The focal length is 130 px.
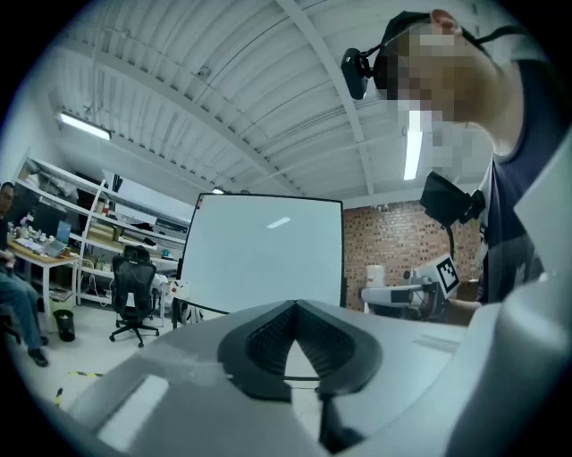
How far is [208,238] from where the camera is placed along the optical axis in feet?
2.937

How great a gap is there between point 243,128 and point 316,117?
94.9cm

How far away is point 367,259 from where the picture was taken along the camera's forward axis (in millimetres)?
2113

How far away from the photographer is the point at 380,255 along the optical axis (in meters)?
2.004

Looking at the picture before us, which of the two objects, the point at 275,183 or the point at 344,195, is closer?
the point at 275,183

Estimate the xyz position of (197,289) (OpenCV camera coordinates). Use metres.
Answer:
(-0.638, 0.413, 0.796)

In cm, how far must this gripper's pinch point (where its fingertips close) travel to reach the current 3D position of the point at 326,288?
78.2

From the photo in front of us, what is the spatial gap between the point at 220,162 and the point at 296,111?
1560 mm

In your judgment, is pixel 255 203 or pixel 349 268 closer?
pixel 255 203

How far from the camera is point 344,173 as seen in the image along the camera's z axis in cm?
217.5

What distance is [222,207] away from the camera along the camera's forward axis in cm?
95.8

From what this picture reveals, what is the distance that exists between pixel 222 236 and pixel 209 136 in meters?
1.715

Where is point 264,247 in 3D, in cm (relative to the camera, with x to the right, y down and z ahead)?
(-15.9, 11.1, 87.2)

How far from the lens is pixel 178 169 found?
213.0 centimetres

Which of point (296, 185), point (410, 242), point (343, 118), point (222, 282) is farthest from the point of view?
point (296, 185)

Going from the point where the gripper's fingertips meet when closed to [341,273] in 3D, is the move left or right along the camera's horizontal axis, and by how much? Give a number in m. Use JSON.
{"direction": "right", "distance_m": 0.337}

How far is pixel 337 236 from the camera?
0.880m

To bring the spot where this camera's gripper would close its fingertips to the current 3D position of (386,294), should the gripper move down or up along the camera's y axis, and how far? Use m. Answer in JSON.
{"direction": "down", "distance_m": 0.050}

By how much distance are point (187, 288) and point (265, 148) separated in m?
1.977

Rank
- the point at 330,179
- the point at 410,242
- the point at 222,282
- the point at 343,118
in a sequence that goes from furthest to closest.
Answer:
the point at 330,179
the point at 410,242
the point at 343,118
the point at 222,282

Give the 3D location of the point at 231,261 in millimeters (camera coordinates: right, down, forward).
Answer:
(-382, 203, 851)

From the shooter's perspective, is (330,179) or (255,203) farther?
(330,179)

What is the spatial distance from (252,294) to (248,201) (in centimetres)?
65.4

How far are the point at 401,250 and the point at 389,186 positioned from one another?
1224mm

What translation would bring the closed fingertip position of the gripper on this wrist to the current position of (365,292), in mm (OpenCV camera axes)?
(119, 49, 85)

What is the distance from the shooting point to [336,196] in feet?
9.510

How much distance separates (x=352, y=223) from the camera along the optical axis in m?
2.423
